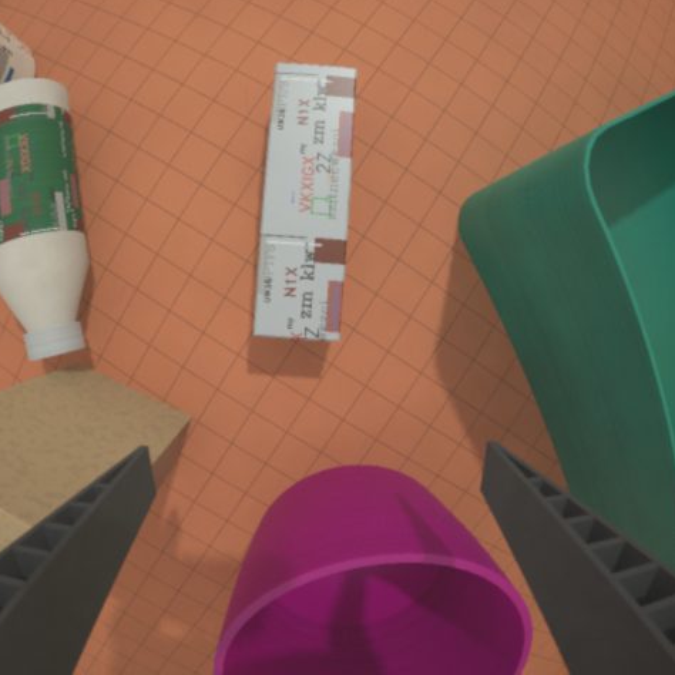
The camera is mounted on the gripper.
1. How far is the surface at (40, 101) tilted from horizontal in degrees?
Around 51 degrees
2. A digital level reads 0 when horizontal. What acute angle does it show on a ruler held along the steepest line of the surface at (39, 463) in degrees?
Around 90 degrees
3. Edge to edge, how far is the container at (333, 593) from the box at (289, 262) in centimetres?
Around 6.7 centimetres
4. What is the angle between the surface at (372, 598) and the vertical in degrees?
Around 90 degrees
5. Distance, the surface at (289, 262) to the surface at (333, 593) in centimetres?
Around 19.2 centimetres
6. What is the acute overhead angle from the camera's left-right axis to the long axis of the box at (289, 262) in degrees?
Around 86 degrees
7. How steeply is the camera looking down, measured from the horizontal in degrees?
Around 83 degrees
